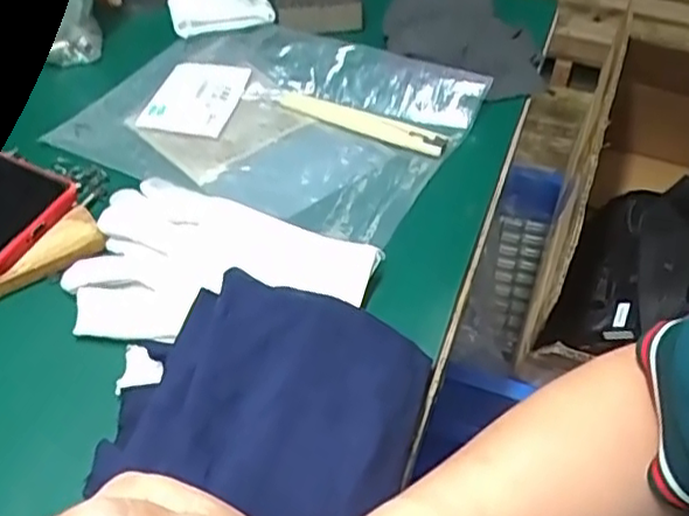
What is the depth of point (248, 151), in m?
0.48
